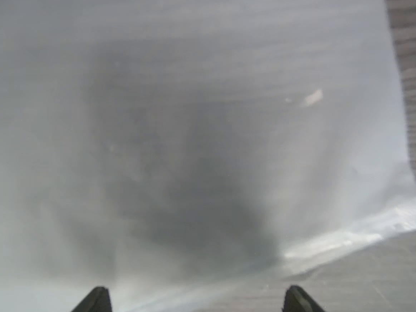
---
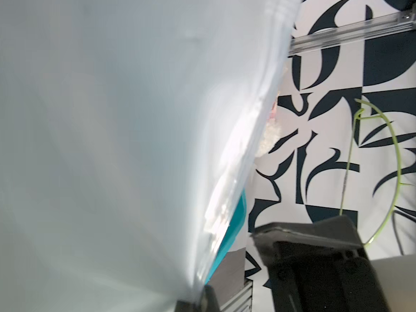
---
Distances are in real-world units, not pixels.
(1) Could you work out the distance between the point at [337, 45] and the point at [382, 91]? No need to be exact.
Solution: Around 0.18 meters.
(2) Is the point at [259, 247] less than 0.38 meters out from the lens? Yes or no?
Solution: Yes.
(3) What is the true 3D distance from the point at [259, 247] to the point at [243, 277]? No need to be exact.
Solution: Around 0.67 meters.
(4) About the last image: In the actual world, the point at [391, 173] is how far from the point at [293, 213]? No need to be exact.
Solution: Around 0.26 meters.
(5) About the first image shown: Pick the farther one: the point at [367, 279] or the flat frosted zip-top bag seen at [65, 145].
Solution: The point at [367, 279].
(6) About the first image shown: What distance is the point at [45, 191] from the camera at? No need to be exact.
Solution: Around 0.09 meters.
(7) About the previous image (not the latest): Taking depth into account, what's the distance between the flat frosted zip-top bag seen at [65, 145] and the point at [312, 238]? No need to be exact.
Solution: Around 0.10 meters.
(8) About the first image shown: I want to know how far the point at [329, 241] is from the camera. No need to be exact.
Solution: Around 0.10 meters.
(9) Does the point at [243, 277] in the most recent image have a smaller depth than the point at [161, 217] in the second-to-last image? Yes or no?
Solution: No.
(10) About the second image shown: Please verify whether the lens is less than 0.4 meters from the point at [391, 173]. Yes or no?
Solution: No.
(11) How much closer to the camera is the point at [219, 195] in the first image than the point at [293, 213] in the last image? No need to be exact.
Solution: 0.66 meters.
